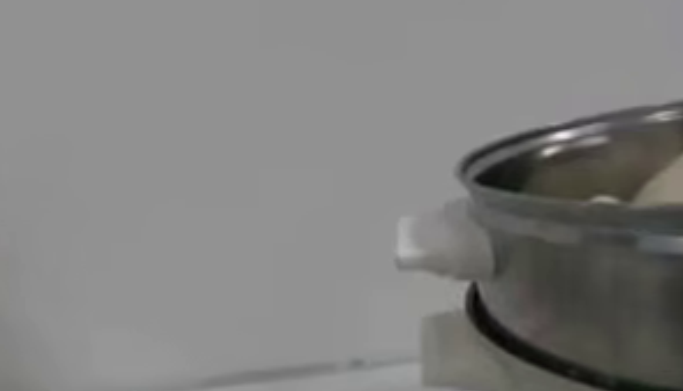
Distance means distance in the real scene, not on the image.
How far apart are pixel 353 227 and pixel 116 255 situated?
22.2cm

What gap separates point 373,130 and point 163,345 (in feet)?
0.930

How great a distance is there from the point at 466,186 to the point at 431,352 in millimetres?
96

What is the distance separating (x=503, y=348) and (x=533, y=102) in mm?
370

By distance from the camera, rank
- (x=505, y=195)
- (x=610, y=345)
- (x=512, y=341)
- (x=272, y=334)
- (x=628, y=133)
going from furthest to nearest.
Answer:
(x=272, y=334), (x=628, y=133), (x=512, y=341), (x=505, y=195), (x=610, y=345)

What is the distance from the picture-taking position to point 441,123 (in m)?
0.675

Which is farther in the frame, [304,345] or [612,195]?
[304,345]

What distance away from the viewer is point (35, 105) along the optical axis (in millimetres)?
674

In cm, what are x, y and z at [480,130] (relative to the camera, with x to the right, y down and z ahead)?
(11.8, -5.5, 67.6)

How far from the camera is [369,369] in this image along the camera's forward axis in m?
0.702

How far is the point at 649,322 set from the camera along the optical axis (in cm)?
28.1

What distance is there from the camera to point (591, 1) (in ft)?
2.157

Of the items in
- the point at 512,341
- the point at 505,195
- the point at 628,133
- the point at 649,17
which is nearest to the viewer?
the point at 505,195

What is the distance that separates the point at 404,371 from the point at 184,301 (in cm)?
21.3

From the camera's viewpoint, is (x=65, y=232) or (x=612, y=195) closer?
(x=612, y=195)

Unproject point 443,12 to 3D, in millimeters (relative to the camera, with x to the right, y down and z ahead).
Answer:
(84, -153, 659)

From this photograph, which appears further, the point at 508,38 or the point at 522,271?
the point at 508,38

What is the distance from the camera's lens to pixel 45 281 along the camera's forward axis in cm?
70.1

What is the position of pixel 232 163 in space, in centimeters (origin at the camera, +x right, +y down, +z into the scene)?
(-9.9, -2.9, 68.2)

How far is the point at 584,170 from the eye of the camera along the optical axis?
480mm

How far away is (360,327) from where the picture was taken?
2.317 feet

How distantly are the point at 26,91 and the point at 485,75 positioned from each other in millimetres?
407

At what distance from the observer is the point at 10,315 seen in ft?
2.318
